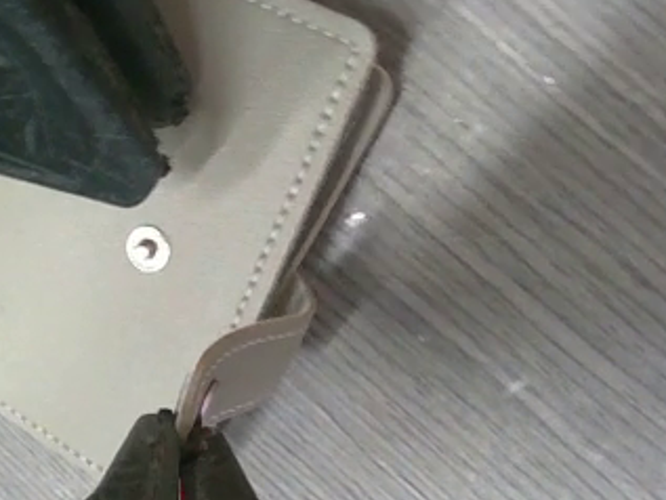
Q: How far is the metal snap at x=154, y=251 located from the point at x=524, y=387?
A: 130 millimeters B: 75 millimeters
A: B
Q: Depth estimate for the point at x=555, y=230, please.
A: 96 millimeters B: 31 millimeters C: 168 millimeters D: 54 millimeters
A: C
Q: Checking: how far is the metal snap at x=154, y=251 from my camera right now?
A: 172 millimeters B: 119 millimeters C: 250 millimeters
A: A
